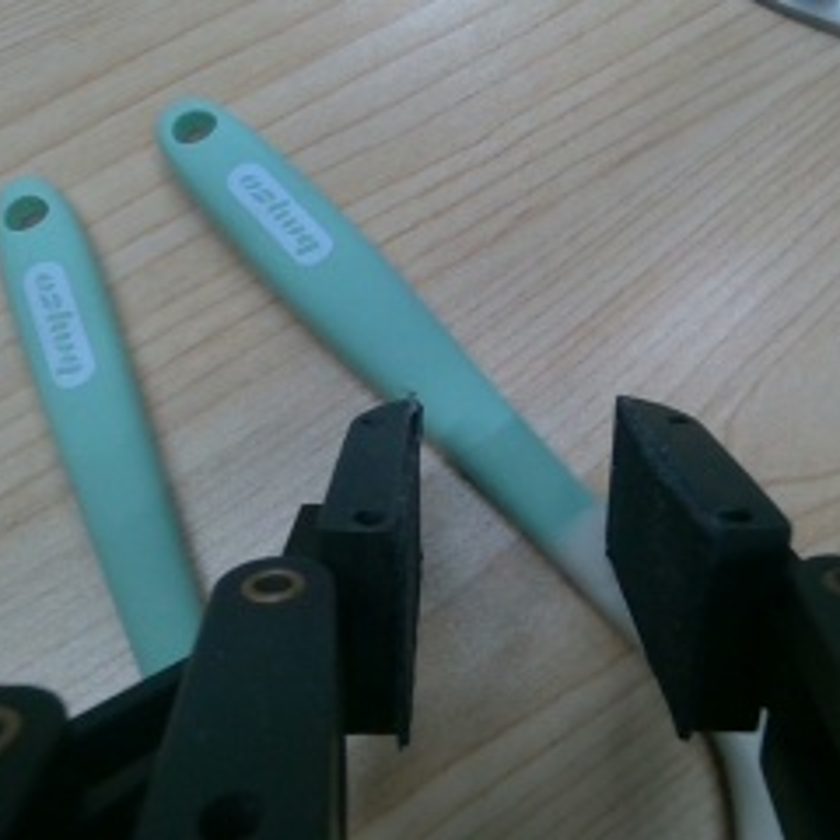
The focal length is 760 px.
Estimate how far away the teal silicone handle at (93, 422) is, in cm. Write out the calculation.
True span ≈ 1.4 cm
Endpoints: (54, 435), (141, 408)
Span in pixels = √((141 - 54)² + (435 - 408)²) = 91 px
Distance from the camera = focal length · true span / span in pixels = 760 · 1.4 / 91 = 11.7 cm
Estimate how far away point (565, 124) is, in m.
0.145
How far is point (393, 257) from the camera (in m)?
0.136
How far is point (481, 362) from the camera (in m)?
0.128
